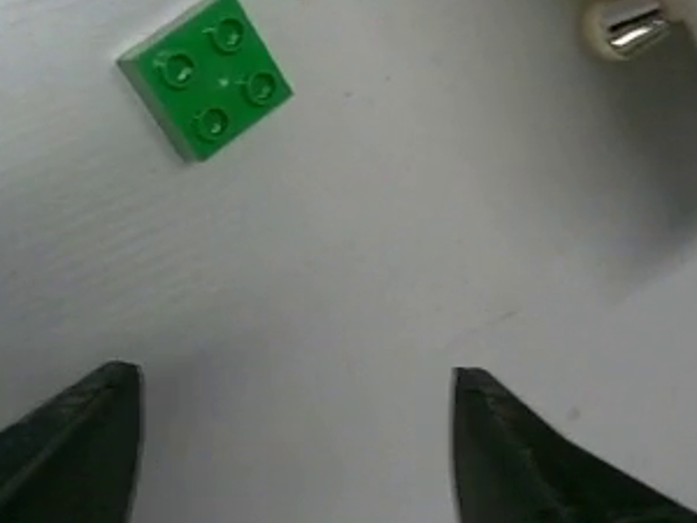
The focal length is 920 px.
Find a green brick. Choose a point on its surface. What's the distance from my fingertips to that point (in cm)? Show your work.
Where the fingertips would meet: at (291, 386), depth ~ 14.9 cm
Green brick: at (210, 77), depth ~ 23.6 cm
Ahead = object depth - fingertip depth = 23.6 - 14.9 = 8.7 cm
Right of the fingertips ~ -2.4 cm
Down from the fingertips ~ -7.0 cm
Total distance = sqrt(ahead**2 + right**2 + down**2) = sqrt(8.7**2 + (-2.4)**2 + (-7.0)**2) = 11.4 cm
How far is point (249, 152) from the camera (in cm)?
26.3
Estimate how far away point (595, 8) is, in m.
0.292
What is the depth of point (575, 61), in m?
0.306
